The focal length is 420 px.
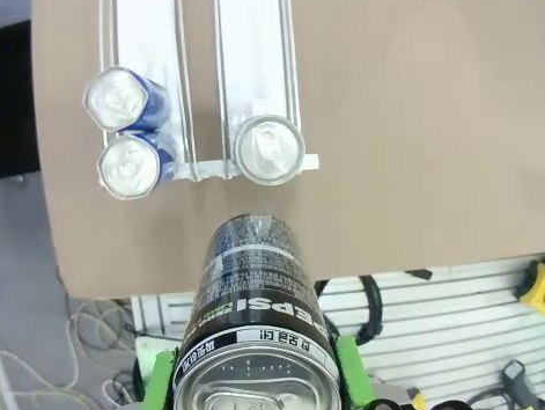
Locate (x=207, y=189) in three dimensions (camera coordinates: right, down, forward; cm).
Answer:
(-7.3, -1.8, 47.0)

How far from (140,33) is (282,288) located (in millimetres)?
389

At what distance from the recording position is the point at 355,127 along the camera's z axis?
1.554 feet

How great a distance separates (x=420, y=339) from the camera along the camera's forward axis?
2.240 feet

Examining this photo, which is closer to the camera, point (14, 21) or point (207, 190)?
point (207, 190)

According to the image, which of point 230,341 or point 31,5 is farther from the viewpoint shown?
point 31,5

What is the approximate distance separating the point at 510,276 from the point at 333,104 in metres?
0.490

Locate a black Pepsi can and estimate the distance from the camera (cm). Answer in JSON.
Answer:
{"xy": [257, 298], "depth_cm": 13.8}

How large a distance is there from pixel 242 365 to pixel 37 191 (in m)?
1.472

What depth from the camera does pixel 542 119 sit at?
49.4cm

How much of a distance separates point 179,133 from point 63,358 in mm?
1388

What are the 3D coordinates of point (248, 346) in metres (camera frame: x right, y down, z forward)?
(-0.007, 0.040, 0.114)

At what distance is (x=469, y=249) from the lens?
51.4cm

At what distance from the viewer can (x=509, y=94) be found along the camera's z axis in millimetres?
484

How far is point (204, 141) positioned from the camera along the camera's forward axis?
18.01 inches

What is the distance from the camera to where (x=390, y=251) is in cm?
50.4

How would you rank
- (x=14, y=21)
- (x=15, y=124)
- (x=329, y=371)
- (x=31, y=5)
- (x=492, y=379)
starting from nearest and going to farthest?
1. (x=329, y=371)
2. (x=31, y=5)
3. (x=492, y=379)
4. (x=15, y=124)
5. (x=14, y=21)

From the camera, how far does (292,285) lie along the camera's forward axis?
0.154 metres
